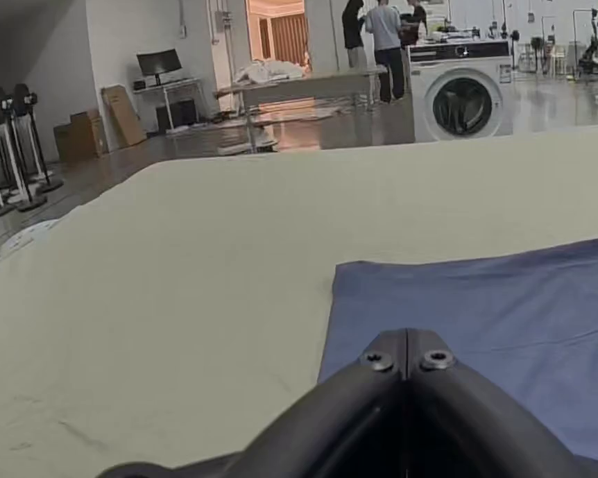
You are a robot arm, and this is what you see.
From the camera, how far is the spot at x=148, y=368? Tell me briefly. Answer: 0.41m, roughly.
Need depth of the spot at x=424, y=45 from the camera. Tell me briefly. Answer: Roughly 1.88m.
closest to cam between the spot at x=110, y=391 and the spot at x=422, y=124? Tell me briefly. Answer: Should be the spot at x=110, y=391.
